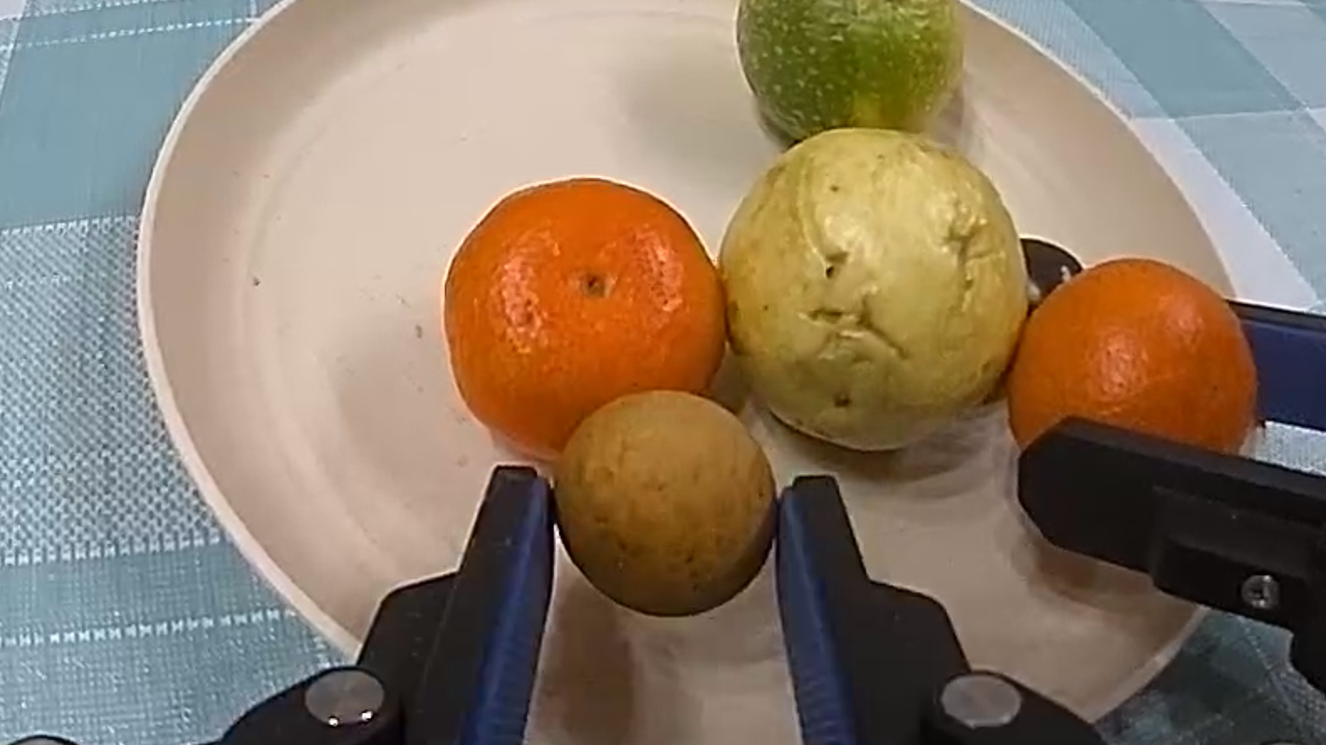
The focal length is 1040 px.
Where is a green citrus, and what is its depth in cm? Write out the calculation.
Pixel: (845, 27)
Endpoints: (735, 36), (963, 19)
Apparent size = √((963 - 735)² + (36 - 19)²) = 229 px
Real size ≈ 4.6 cm
Depth = focal length × real size / apparent size = 1040 × 4.6 / 229 = 20.9 cm
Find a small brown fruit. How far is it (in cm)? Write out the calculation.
Pixel: (668, 505)
Endpoints: (647, 615), (676, 392)
Apparent size = √((676 - 647)² + (615 - 392)²) = 225 px
Real size ≈ 2.7 cm
Depth = focal length × real size / apparent size = 1040 × 2.7 / 225 = 12.5 cm
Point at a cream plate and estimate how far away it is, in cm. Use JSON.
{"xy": [291, 225], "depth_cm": 17.7}
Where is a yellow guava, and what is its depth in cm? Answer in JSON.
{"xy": [875, 284], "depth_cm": 13.9}
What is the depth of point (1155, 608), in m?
0.136
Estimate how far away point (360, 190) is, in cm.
18.8
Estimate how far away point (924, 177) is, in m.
0.145
